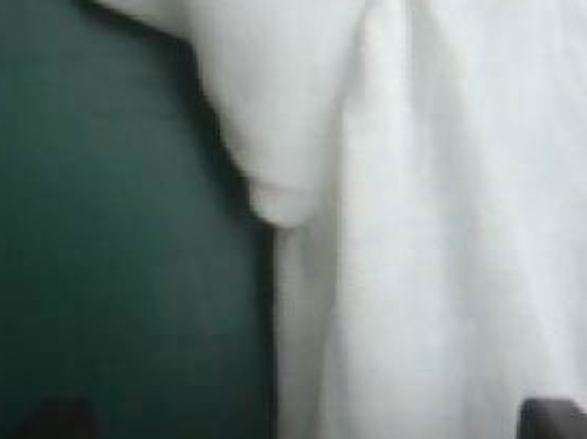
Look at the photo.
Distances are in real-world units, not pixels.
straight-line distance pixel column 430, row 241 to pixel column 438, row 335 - 0.5 inches
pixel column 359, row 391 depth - 5.2 inches
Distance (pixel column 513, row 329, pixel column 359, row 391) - 0.9 inches
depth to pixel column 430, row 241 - 5.4 inches
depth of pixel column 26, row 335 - 5.1 inches
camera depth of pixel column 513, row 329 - 5.4 inches
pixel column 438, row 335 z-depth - 5.4 inches
